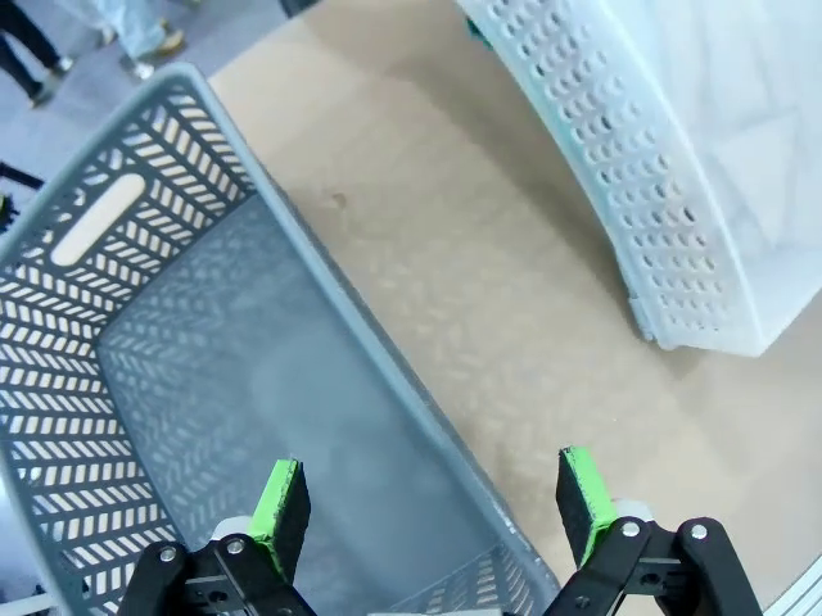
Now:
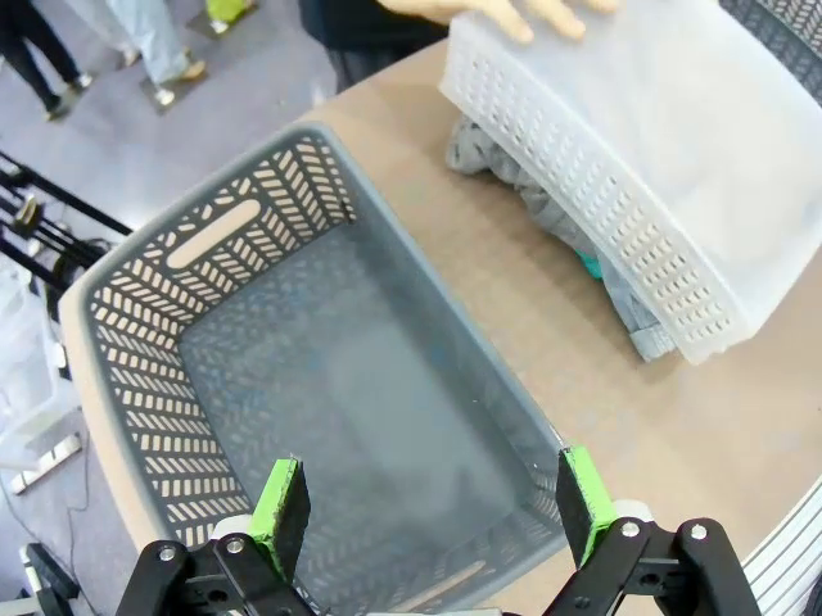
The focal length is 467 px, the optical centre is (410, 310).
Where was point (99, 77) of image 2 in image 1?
[80, 59]
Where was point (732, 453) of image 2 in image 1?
[771, 471]
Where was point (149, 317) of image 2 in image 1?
[54, 323]
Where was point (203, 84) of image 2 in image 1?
[182, 54]
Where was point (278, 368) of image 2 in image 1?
[193, 375]
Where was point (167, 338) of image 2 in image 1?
[81, 343]
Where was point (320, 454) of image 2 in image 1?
[245, 481]
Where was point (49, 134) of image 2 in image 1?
[32, 121]
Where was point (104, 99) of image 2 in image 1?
[87, 80]
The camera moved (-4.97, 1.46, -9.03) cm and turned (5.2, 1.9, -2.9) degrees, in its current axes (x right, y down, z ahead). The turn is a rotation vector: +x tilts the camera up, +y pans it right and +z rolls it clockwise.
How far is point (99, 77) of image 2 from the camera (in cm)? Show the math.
Same point in image 1: (80, 59)
Lens distortion: too large to triangulate
Estimated depth ≈ 188.7 cm
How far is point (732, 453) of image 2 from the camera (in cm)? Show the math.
Same point in image 1: (771, 471)
Lens distortion: too large to triangulate
Estimated depth ≈ 30.3 cm
